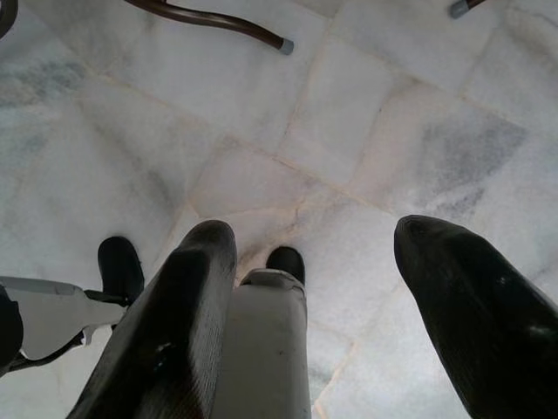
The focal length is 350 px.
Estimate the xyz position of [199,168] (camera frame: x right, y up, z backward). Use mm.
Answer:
(-156, 77, -676)

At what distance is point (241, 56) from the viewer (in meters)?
0.691

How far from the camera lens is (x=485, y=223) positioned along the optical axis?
2.104 feet

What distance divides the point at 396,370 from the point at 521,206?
376 mm

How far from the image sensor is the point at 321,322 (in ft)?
2.090

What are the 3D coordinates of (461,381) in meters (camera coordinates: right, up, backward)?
(0.037, -0.035, -0.071)

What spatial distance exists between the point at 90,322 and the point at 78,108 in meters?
0.449

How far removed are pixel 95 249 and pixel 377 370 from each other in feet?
1.878

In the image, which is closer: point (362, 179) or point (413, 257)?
point (413, 257)

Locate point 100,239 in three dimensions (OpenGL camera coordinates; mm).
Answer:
(-347, -61, -675)

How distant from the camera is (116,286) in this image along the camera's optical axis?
617mm

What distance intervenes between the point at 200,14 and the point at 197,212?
34.2 cm

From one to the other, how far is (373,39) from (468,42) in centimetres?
18.2

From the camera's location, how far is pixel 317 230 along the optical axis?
65.2cm

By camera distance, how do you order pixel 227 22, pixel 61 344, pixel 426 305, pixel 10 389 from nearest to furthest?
pixel 426 305
pixel 61 344
pixel 227 22
pixel 10 389

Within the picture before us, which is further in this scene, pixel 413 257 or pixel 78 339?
pixel 78 339

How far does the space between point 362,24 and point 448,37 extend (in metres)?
0.168

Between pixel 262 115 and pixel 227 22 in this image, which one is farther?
pixel 262 115

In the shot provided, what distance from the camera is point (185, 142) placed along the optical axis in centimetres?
68.2

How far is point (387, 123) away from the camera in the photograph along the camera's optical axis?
2.184 ft

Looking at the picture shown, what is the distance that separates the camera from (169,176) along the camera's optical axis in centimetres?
67.8

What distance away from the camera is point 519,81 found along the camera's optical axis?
2.170 feet

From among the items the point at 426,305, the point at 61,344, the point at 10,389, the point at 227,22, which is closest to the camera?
the point at 426,305
